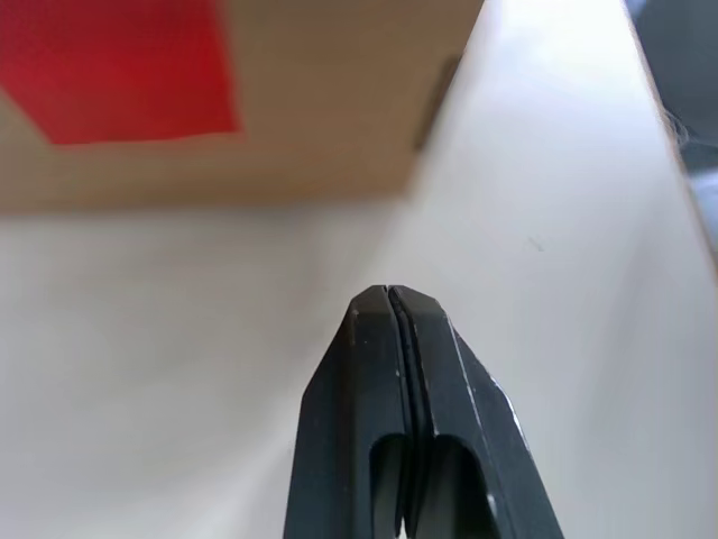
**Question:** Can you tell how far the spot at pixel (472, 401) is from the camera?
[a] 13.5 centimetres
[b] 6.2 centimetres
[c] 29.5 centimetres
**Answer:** [b] 6.2 centimetres

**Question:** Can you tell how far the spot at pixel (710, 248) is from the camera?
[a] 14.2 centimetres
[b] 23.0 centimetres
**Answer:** [a] 14.2 centimetres

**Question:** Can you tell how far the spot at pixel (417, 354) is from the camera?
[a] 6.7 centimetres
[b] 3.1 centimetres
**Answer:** [a] 6.7 centimetres

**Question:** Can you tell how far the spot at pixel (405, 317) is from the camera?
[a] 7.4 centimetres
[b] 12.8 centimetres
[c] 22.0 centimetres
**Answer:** [a] 7.4 centimetres

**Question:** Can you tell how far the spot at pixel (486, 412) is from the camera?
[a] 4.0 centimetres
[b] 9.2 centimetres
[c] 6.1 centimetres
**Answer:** [c] 6.1 centimetres

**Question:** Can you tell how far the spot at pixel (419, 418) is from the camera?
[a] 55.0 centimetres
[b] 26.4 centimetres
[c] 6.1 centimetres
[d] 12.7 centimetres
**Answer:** [c] 6.1 centimetres

